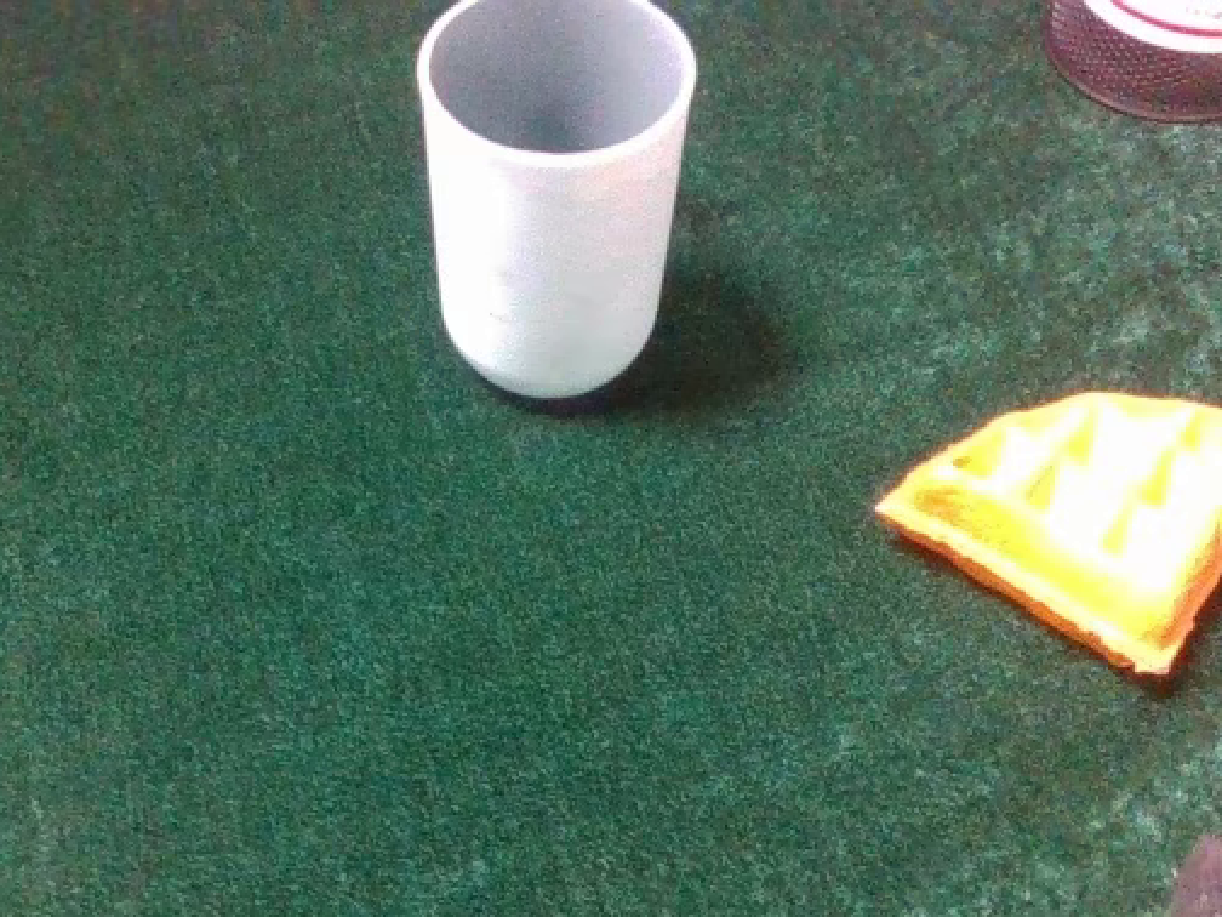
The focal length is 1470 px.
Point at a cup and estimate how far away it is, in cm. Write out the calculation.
Position in the image: (558, 197)
Edge pixels: (430, 201), (675, 201)
Span in pixels = 675 - 430 = 245 px
Real span ~ 6.8 cm
Depth = focal length * real span / span in pixels = 1470 * 6.8 / 245 = 40.8 cm
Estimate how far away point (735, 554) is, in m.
0.433
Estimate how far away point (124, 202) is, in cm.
51.2
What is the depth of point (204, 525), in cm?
44.0
